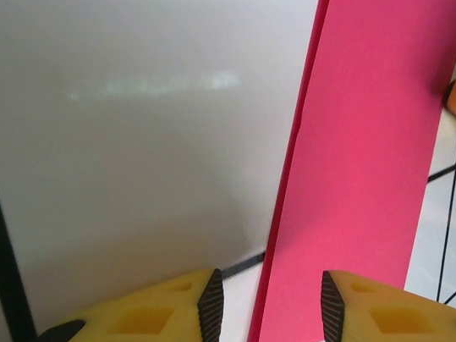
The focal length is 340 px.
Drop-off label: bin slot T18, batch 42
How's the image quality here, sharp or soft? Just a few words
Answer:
a bit soft, with faint glare
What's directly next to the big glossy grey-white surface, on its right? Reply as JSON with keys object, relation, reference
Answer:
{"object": "pink-red flat panel", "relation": "right of", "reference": "glossy grey-white surface"}
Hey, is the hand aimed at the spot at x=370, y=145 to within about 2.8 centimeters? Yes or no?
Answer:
No.
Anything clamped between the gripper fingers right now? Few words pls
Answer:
nothing clearly gripped, fingers apart
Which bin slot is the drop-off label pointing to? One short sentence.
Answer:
The drop-off label gives bin slot T18.
